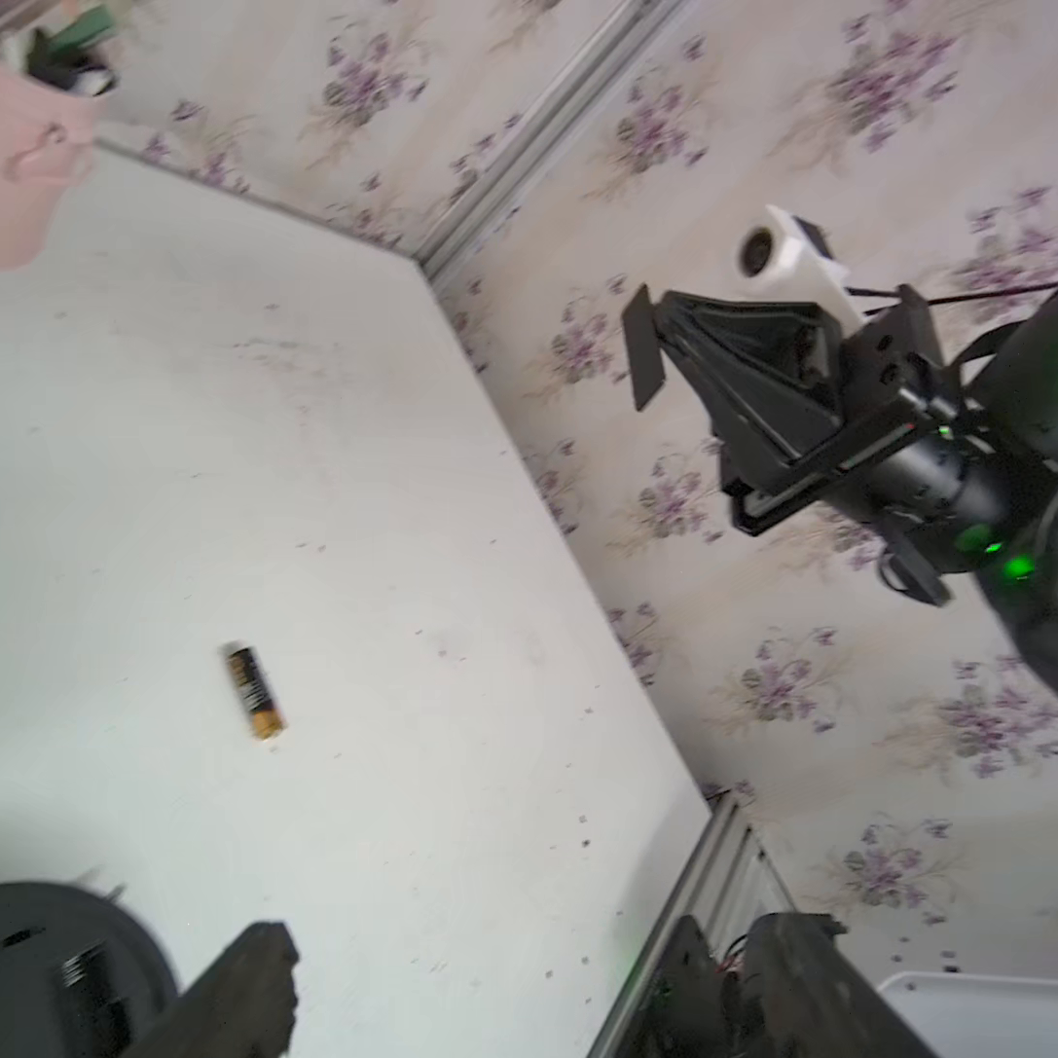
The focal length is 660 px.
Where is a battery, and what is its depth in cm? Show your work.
Position in the image: (255, 695)
Edges: (233, 645), (273, 736)
Span in pixels = √((273 - 233)² + (736 - 645)²) = 99 px
Physical span ≈ 5.5 cm
Distance from the camera = focal length × physical span / span in pixels = 660 × 5.5 / 99 = 36.7 cm
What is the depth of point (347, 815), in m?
0.392
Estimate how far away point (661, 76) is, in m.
0.717
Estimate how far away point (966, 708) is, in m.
0.673
